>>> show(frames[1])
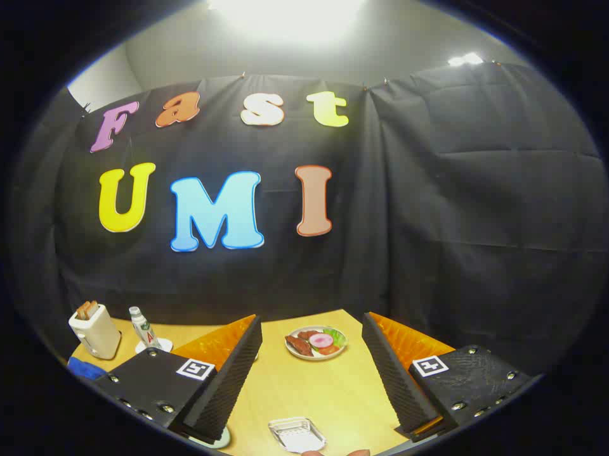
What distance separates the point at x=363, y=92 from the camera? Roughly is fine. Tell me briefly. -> I'd estimate 95cm.
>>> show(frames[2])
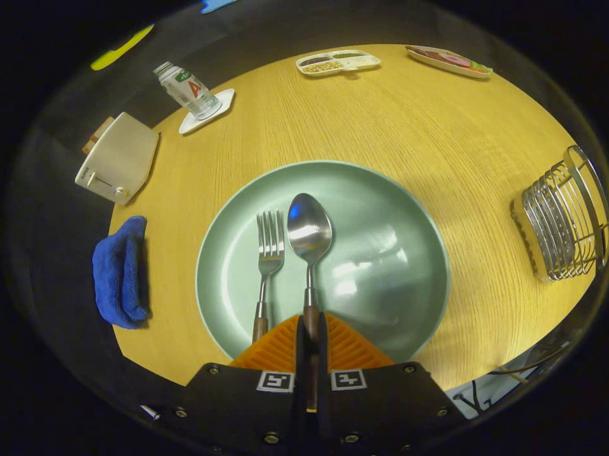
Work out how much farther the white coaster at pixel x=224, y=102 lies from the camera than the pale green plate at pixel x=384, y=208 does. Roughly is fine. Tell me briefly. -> About 18cm.
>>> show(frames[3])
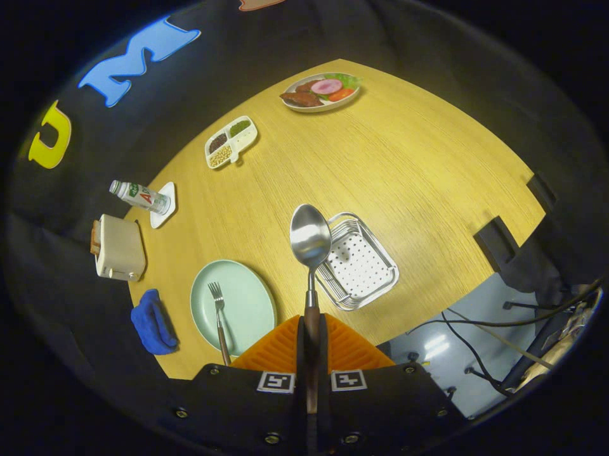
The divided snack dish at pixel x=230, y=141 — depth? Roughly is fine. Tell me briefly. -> Somewhere near 49cm.
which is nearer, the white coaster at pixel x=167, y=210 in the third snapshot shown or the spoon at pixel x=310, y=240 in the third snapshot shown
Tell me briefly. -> That would be the spoon.
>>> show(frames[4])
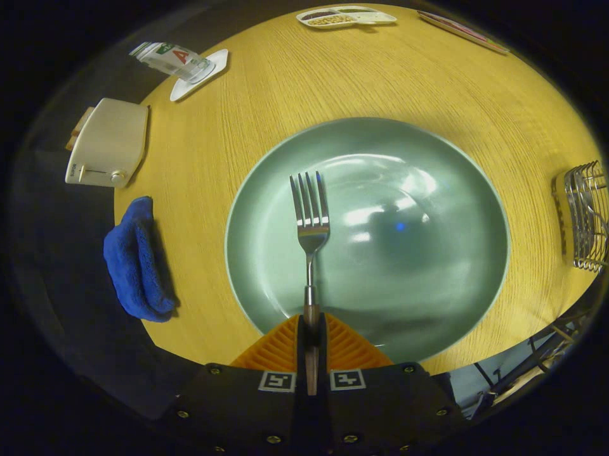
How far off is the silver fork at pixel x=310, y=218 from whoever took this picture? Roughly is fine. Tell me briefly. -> Somewhere near 15cm.
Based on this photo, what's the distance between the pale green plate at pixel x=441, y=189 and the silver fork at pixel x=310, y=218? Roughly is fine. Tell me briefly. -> 9cm or so.
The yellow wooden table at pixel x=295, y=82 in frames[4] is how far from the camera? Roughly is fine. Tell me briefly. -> The depth is 17cm.
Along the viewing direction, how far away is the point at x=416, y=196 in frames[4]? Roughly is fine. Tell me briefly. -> Around 12cm.
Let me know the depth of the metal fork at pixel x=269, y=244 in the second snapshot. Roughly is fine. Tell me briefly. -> Around 17cm.
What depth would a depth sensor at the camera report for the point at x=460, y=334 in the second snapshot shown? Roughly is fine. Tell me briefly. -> The depth is 10cm.
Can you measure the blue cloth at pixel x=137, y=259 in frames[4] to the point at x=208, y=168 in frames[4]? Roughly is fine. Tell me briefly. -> Looks like 15cm.
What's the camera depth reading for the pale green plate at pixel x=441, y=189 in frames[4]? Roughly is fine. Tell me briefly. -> Estimated at 11cm.
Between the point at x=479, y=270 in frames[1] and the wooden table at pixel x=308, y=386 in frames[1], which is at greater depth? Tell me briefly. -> The point at x=479, y=270 in frames[1] is the farther one.
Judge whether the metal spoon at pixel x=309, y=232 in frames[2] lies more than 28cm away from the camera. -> nope
